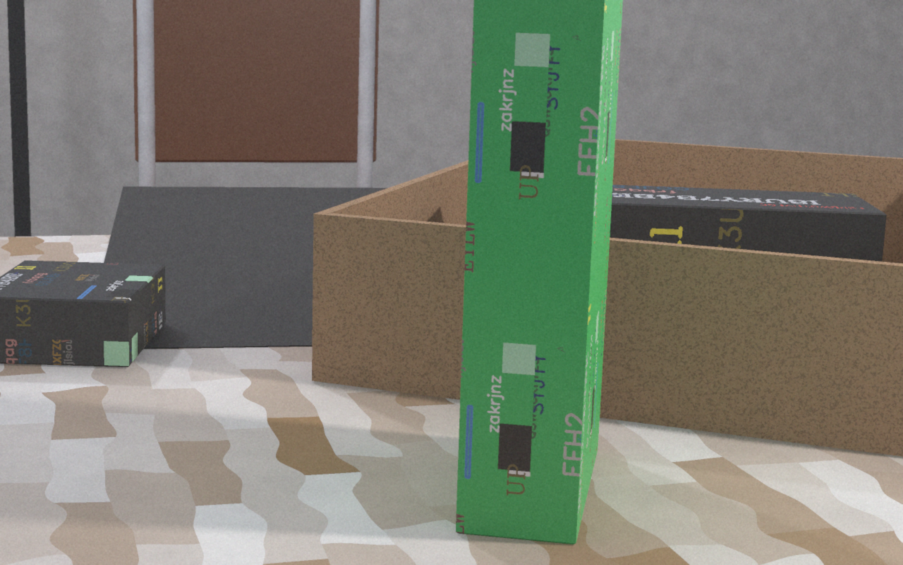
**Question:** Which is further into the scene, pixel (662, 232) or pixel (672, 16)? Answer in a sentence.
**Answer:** Out of pixel (662, 232) and pixel (672, 16), the one further from the camera is pixel (672, 16).

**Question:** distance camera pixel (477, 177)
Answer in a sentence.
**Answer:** From where the picture was taken, pixel (477, 177) is about 44.2 centimetres away.

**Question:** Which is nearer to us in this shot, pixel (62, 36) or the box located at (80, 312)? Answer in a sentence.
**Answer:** In this photo, of pixel (62, 36) and the box located at (80, 312), the one closer to the camera is the box located at (80, 312).

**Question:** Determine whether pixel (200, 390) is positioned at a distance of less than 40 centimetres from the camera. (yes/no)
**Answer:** No.

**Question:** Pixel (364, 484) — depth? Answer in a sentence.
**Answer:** From the lens, pixel (364, 484) is about 51.0 centimetres away.

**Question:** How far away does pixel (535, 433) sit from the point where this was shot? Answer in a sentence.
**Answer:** The distance from the camera to pixel (535, 433) comes out to 45.5 centimetres.

